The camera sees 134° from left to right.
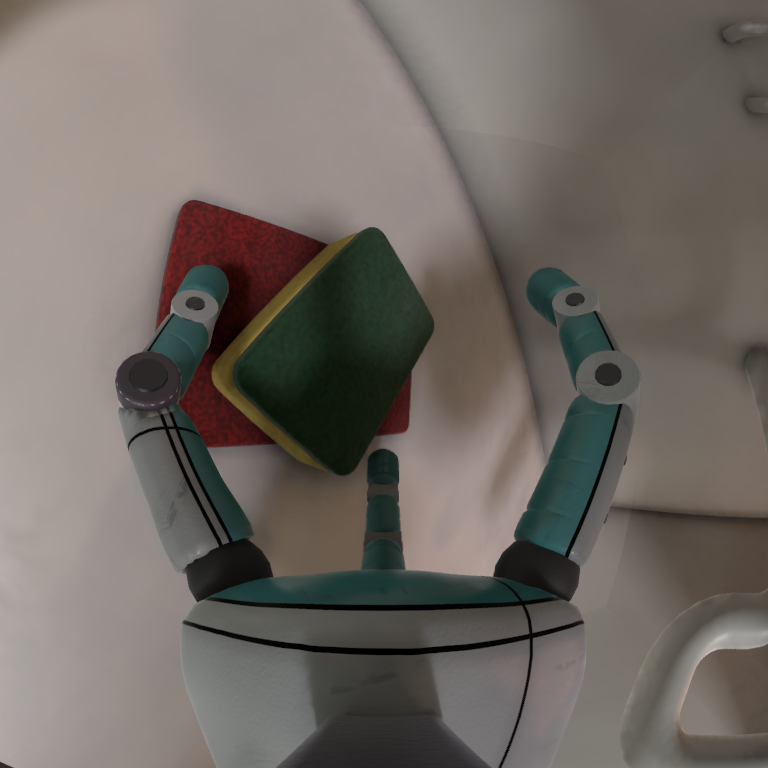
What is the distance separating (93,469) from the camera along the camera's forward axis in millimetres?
86

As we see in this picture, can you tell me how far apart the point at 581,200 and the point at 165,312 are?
1.058ft

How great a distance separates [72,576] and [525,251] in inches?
16.22

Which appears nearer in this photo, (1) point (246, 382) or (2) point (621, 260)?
(1) point (246, 382)

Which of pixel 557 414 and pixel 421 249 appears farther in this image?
pixel 557 414

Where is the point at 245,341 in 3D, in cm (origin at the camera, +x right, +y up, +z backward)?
(-4.8, 1.5, -10.7)

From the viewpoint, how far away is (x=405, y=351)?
15.2cm

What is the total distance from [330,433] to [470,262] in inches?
9.25

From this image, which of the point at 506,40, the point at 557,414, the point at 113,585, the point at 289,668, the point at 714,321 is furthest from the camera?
the point at 557,414

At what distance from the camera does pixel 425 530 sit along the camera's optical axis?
243mm

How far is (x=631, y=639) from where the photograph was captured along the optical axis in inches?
11.46

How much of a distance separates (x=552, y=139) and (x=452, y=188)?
10.7 centimetres

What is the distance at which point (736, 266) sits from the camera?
0.16 meters

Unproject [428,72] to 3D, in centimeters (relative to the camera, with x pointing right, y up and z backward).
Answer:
(4.2, 29.1, -20.7)

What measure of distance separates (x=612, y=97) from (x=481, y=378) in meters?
0.29

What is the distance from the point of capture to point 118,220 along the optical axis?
8.7cm

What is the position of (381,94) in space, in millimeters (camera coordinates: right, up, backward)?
(-2, 232, -191)

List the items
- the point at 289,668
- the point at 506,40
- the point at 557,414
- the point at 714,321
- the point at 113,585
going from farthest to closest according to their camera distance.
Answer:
the point at 557,414 > the point at 714,321 > the point at 506,40 > the point at 113,585 > the point at 289,668

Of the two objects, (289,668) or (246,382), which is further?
(246,382)

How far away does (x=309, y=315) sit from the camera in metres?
0.11

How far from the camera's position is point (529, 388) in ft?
1.38

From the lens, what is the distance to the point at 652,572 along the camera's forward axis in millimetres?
352

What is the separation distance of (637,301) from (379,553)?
334 millimetres
